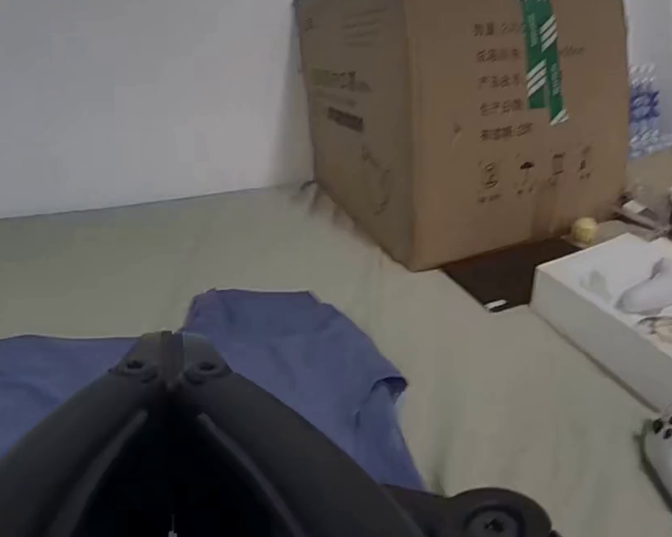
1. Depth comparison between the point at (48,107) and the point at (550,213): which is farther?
point at (48,107)
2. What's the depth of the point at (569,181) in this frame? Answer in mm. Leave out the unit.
829
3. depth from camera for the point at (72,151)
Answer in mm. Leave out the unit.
1042
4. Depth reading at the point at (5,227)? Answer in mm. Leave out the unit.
967
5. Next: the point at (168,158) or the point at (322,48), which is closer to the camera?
point at (322,48)
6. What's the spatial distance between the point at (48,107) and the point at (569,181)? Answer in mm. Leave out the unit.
1206
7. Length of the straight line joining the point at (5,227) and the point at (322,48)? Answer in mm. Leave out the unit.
907
